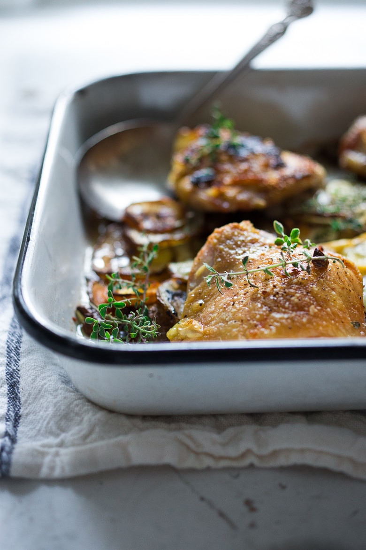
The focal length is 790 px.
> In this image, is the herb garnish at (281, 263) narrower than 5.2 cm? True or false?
True.
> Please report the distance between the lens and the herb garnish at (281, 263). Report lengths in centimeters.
Approximately 40.4 cm.
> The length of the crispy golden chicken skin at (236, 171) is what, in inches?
Approximately 4.1 in.
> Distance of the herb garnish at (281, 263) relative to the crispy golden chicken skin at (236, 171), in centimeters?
Approximately 14.3 cm.
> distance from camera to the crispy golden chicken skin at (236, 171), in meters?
Approximately 0.532 m.
